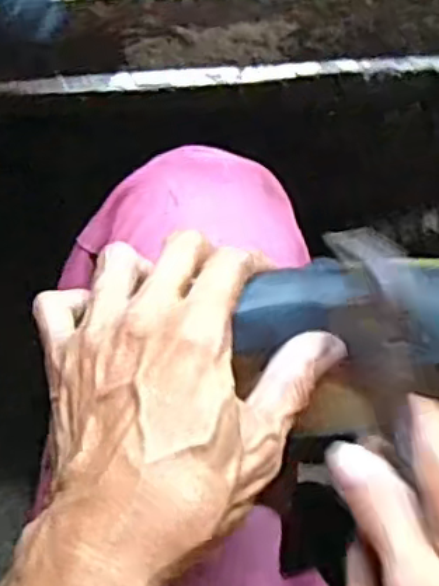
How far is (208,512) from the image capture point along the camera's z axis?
32.5cm

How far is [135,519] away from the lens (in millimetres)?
316

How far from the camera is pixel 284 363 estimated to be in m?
0.379

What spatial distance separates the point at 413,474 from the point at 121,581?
4.72 inches

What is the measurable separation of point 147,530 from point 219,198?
0.221m

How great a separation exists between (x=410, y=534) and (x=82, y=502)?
0.404ft

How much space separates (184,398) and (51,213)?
0.627 metres

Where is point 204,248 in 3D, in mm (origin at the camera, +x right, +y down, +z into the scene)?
(-8, -21, 389)

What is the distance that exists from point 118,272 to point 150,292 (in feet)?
0.083

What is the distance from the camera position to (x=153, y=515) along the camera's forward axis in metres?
0.318

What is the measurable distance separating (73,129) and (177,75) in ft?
1.508

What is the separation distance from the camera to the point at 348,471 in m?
0.354

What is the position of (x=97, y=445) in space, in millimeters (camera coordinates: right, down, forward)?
(-49, 60, 336)

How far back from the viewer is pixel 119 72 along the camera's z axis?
473mm

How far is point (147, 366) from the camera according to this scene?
0.341m

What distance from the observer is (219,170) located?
1.608 feet

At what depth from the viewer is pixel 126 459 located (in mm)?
327

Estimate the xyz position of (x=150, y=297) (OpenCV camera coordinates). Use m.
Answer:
(-0.031, 0.002, 0.366)
